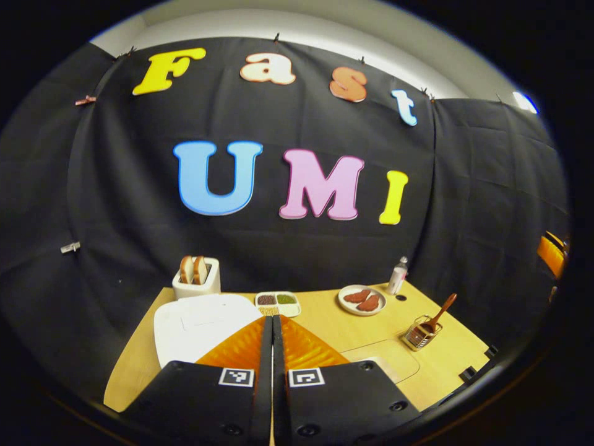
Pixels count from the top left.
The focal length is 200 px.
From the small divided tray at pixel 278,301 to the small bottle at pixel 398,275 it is 0.53 meters.
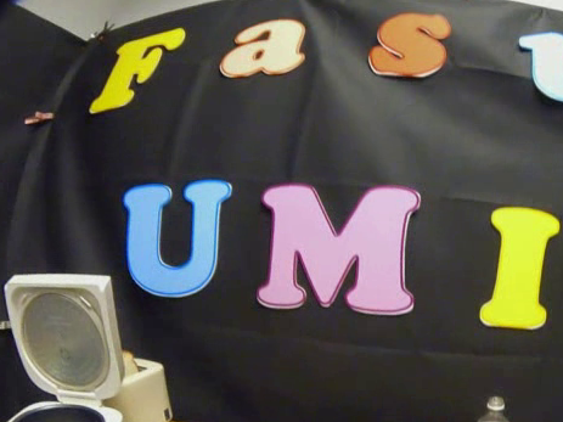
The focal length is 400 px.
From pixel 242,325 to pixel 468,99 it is 0.82 meters.
